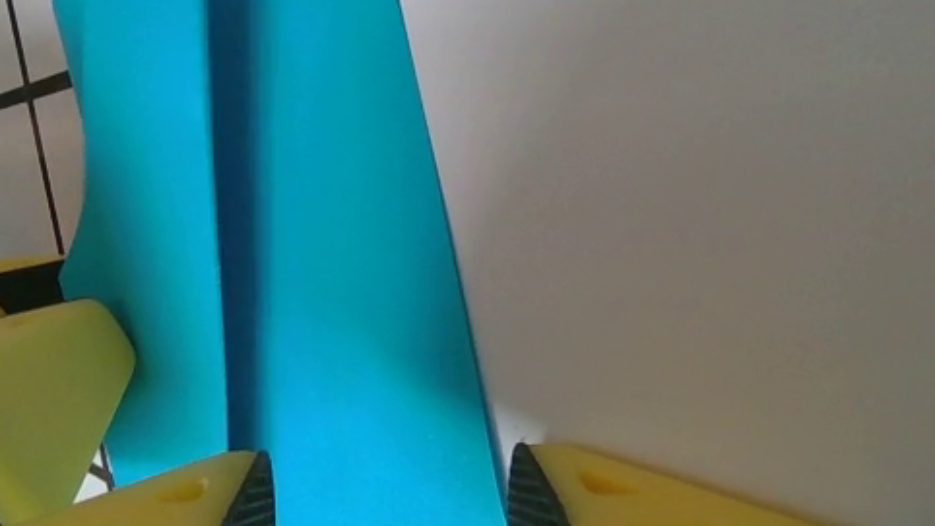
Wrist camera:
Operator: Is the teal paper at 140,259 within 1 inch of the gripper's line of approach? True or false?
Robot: false
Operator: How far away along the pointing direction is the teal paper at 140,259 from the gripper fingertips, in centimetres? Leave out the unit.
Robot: 4.7
